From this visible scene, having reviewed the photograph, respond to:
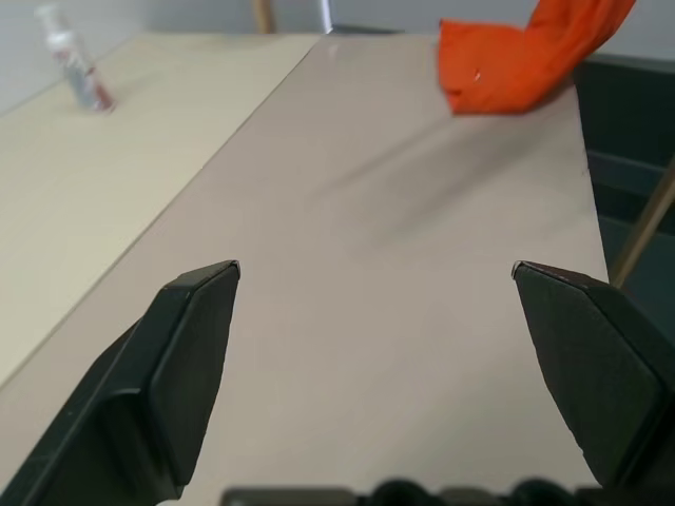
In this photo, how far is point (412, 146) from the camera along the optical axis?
0.435m

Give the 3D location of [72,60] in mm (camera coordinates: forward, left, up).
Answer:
(516, 332, 243)

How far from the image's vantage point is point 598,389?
0.235 feet

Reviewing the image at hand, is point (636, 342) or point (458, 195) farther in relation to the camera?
point (458, 195)

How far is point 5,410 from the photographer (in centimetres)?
25.5

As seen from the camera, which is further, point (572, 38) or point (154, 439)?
point (572, 38)

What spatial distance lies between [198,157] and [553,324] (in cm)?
43.5

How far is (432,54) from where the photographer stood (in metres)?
0.600

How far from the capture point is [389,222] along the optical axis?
0.347 meters

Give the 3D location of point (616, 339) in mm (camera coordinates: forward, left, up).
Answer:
(67, -46, -14)

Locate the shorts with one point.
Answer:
(514, 59)

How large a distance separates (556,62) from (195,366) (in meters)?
0.522

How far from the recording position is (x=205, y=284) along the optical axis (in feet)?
0.267

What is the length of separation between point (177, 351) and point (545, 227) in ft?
1.078

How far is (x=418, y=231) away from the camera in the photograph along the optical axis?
0.337m

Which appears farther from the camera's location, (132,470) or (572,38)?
(572,38)

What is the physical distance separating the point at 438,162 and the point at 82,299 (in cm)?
33.3

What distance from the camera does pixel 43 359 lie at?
278 millimetres
